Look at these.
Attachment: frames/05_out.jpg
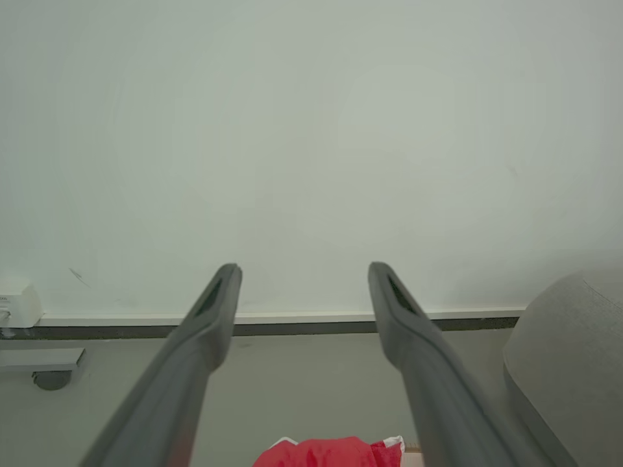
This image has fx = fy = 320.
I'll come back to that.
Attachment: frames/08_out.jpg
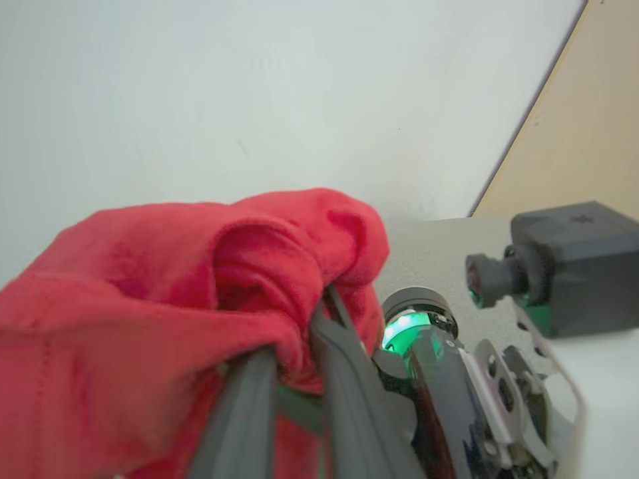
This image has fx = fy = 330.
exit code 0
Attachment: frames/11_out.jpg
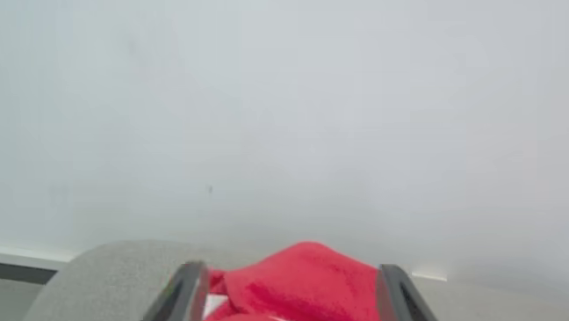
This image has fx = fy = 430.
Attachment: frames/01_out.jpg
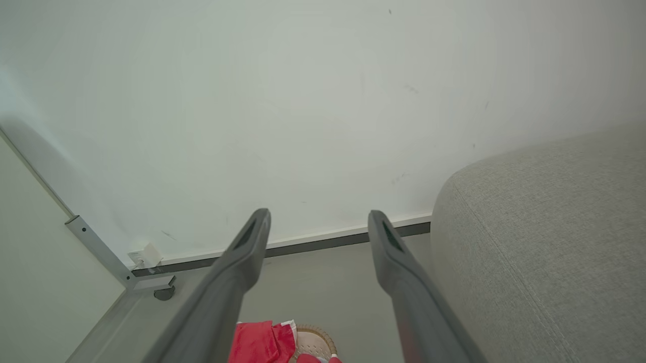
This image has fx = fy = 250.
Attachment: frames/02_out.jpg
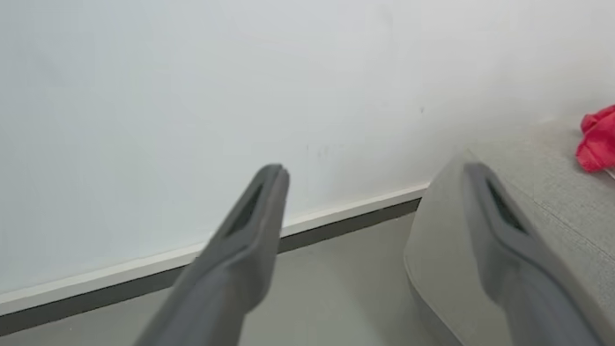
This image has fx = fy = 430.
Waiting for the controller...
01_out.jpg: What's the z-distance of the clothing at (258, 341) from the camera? Around 457 millimeters.
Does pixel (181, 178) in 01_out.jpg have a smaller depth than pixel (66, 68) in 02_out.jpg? No.
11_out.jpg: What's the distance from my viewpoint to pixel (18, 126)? Around 507 millimeters.
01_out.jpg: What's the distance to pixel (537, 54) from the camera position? Around 490 millimeters.
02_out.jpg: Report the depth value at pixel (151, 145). Around 579 millimeters.
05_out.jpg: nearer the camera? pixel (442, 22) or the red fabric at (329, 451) The red fabric at (329, 451).
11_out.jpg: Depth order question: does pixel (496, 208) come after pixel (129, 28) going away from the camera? Yes.
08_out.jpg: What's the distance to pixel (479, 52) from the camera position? Around 1103 millimeters.
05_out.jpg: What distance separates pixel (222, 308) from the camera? Around 84 millimeters.
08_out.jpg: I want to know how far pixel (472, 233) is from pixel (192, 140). Around 736 millimeters.
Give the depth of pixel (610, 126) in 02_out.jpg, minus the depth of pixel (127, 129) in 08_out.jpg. -95 millimeters.
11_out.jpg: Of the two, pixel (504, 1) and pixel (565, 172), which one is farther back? Pixel (565, 172).
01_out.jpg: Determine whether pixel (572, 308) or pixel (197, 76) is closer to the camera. Pixel (572, 308).
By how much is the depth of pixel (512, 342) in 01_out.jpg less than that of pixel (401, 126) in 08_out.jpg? 834 millimeters.
